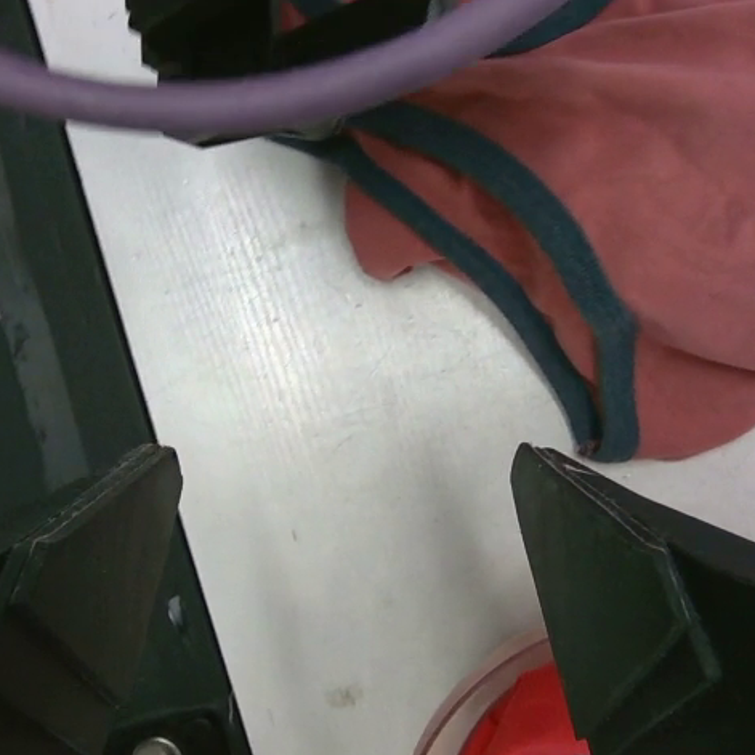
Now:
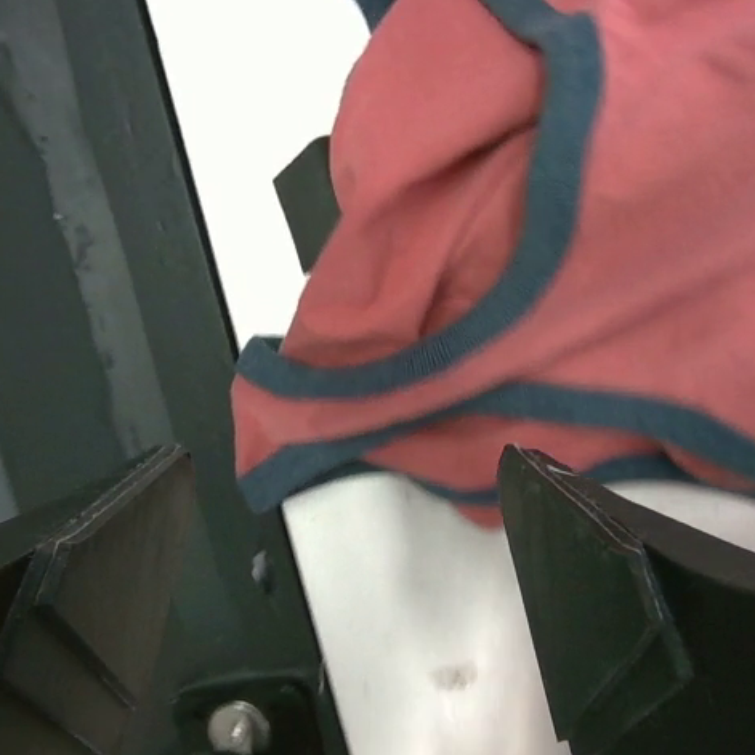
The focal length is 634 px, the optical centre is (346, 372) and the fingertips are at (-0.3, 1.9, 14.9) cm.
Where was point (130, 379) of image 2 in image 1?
[60, 448]
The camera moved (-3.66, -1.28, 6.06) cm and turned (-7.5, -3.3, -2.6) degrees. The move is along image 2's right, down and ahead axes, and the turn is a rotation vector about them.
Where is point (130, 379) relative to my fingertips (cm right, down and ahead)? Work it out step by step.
Same point in image 1: (60, 448)
Lens distortion: small, but the shift is too small to rely on once the turn is undone
Estimated depth ≈ 28.8 cm
Right of the camera = (x − centre x) × depth / focal length = (130 − 346) × 28.8 / 634 = -9.8 cm
Down from the camera = (y − centre y) × depth / focal length = (379 − 372) × 28.8 / 634 = 0.3 cm
From the fingertips = (right, down, depth) − fingertips = (-9.8, 0.3, 28.8) − (-0.3, 1.9, 14.9) = (-9.5, -1.6, 13.9) cm
Between the fingers? no
